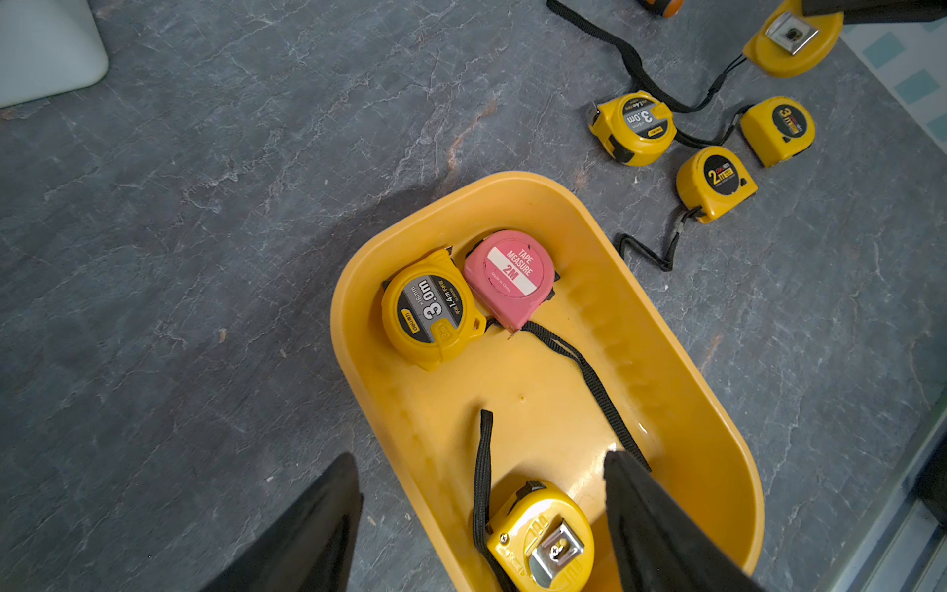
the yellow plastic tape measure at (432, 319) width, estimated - 5.7 centimetres
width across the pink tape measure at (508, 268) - 5.8 centimetres
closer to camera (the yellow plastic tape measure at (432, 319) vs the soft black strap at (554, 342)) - the yellow plastic tape measure
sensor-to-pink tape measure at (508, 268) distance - 23.1 centimetres
